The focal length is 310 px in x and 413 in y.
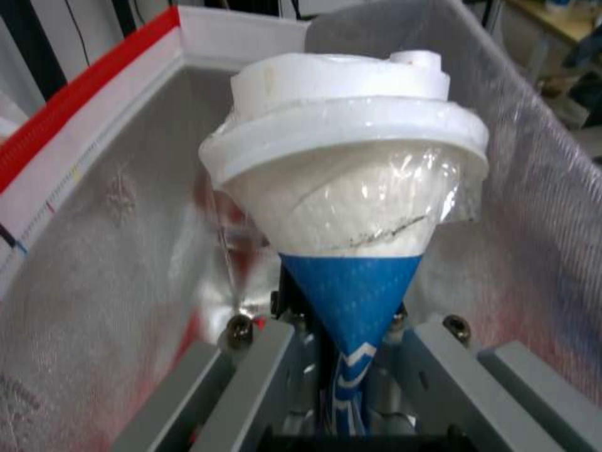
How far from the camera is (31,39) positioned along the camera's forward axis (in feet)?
1.903

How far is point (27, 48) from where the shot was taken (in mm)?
581

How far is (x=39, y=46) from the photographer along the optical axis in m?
0.592

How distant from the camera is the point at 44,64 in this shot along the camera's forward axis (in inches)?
23.78
